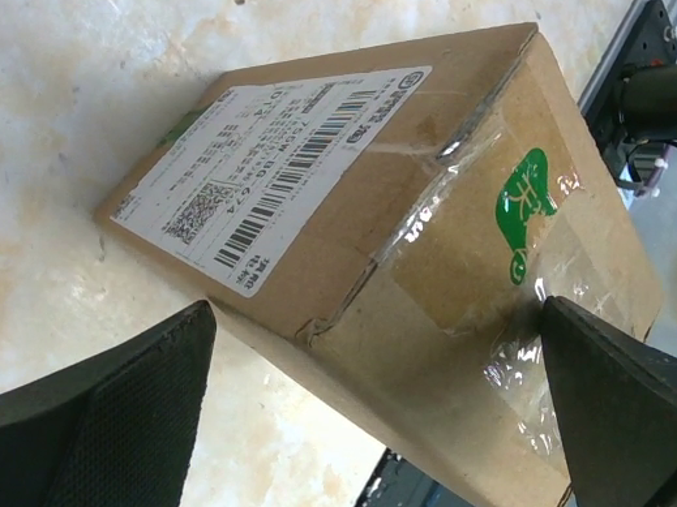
Tell me if the point at [425, 387] is beyond 7.5 cm from the camera. Answer yes or no.
Answer: Yes.
So how far is the point at [234, 245] from the point at [425, 387]?
Answer: 6 cm.
Is the point at [667, 86] located more distant from the camera compared to the point at [108, 489]? Answer yes or no.
Answer: Yes.
Please determine whether the point at [603, 56] is closer to the camera than the point at [468, 111]. Answer yes or no.
Answer: No.
Judge whether the point at [234, 245] lies more than 9 cm away from the camera. Answer yes or no.
Answer: Yes.
What's the straight distance from the point at [108, 489] over to the point at [71, 253]?
Answer: 18 cm.
What is the distance between the camera and the point at [71, 253]?
Answer: 25 cm.
